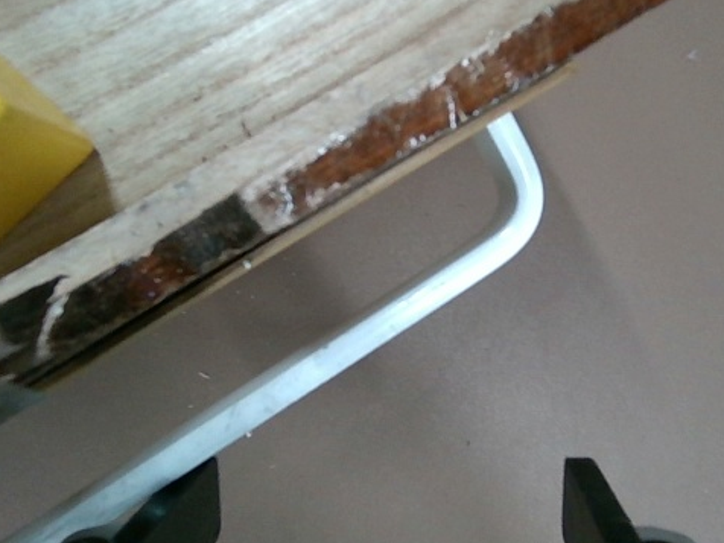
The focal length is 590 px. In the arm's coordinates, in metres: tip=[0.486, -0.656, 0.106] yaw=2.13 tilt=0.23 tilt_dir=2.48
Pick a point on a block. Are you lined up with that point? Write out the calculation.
Block: at (6, 146)
Spot straight below the gripper: (353, 399)
Gap right in the picture ≈ -0.074 m
Gap up in the picture ≈ 0.086 m
Picture right, in the arm's axes = (cos(yaw), sin(yaw)) = (cos(2.13), sin(2.13)) = (-0.531, 0.848)
Picture up, in the arm's axes = (-sin(yaw), cos(yaw)) = (-0.848, -0.531)
Move = gap right · picture right + gap up · picture up = -0.074 · (-0.531, 0.848) + 0.086 · (-0.848, -0.531) = (-0.034, -0.108) m
New position = tip + move = (0.486, -0.656) + (-0.034, -0.108) = (0.452, -0.764) m
Length of the move = √((-0.034)² + (-0.108)²) = 0.113 m
Lined up (within 0.02 m)? 0.113 ≥ 0.02, so no
